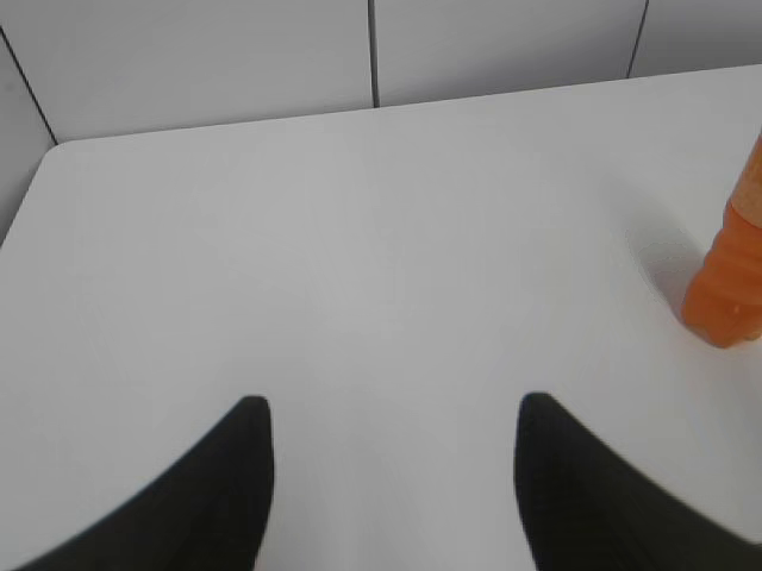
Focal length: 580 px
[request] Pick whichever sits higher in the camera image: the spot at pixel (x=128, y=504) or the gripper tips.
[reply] The gripper tips are higher in the camera image.
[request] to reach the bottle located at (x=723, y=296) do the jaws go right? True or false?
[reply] True
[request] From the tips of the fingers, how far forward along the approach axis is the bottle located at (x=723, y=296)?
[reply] Still 0.271 metres.
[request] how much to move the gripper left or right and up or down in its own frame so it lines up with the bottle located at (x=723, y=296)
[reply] It's 0.230 metres to the right and 0.092 metres down.
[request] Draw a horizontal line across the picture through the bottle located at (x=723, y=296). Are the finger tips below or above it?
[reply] The finger tips appear below the bottle located at (x=723, y=296) in the picture.
